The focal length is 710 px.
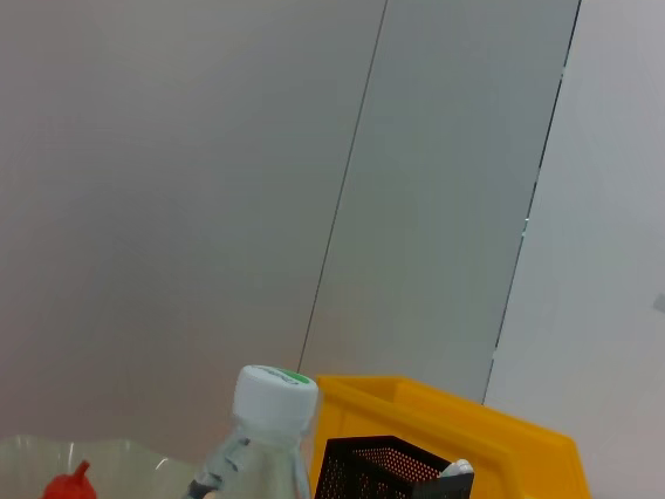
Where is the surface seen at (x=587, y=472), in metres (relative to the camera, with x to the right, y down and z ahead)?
(0.323, 0.284, 0.915)

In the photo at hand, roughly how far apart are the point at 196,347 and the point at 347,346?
201 mm

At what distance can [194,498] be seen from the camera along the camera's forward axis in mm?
267

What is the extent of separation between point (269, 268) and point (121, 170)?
0.174 m

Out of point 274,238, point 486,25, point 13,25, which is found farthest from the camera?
point 486,25

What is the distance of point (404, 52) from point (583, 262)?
40.9 cm

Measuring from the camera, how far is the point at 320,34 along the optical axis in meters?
0.624

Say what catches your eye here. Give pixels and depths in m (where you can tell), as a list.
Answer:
- bin (496, 439)
- pen holder (383, 484): 0.431 m
- bottle cap (275, 395): 0.262 m

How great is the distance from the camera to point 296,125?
622 mm

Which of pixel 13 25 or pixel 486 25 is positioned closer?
pixel 13 25

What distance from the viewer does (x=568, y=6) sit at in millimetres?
968

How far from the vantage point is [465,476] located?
0.462m

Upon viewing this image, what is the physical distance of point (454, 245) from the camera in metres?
0.867

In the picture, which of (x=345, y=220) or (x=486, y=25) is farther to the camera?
(x=486, y=25)

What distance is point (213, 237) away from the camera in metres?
0.576

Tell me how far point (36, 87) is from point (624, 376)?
2.498 ft

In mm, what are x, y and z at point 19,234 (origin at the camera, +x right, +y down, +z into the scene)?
(-200, -9, 458)

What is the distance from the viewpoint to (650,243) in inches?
35.64
